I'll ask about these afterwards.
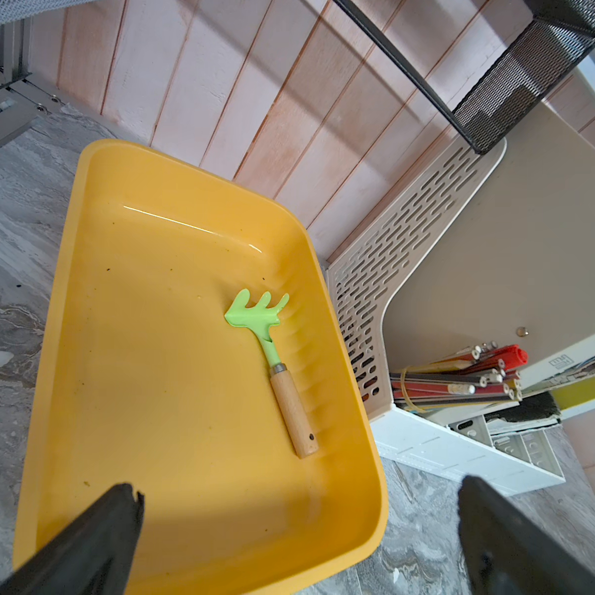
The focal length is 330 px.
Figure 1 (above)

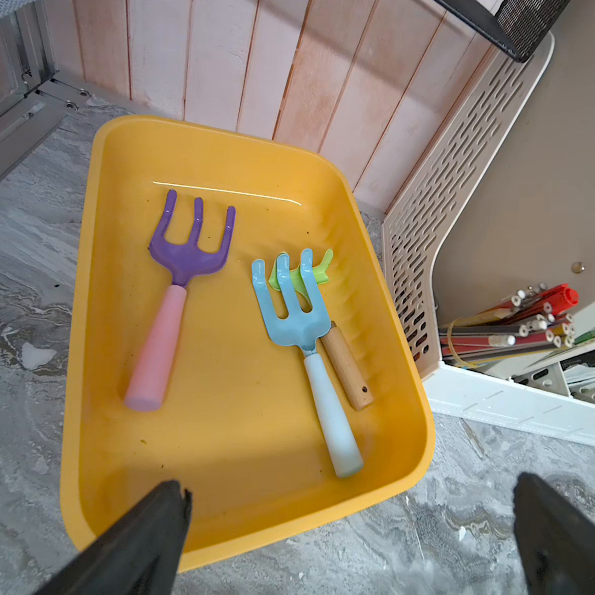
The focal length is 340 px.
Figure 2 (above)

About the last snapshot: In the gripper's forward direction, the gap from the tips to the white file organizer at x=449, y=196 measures 11.8 inches.
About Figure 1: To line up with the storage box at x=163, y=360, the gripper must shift left.
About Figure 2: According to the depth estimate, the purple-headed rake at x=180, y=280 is 12.3 inches from the camera.
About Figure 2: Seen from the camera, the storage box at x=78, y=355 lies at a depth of 7.9 inches.
